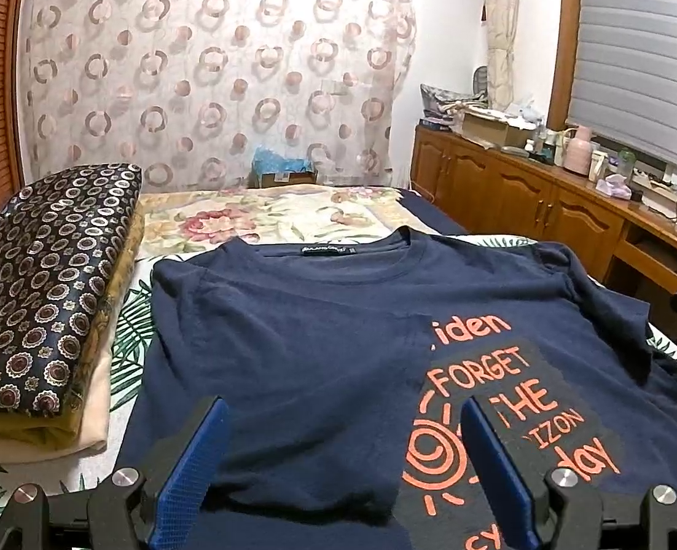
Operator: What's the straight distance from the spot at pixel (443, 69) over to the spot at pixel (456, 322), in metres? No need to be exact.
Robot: 2.4 m.
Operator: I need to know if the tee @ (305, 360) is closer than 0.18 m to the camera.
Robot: No.
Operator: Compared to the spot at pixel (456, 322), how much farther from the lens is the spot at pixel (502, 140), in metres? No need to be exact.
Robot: 1.4 m.
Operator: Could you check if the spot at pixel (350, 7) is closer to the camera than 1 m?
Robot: No.
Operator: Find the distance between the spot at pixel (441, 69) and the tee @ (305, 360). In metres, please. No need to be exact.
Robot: 2.5 m.
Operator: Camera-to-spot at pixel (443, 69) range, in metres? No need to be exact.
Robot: 2.2 m.
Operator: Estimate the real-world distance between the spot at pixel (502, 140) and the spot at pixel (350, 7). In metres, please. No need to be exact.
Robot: 1.2 m.
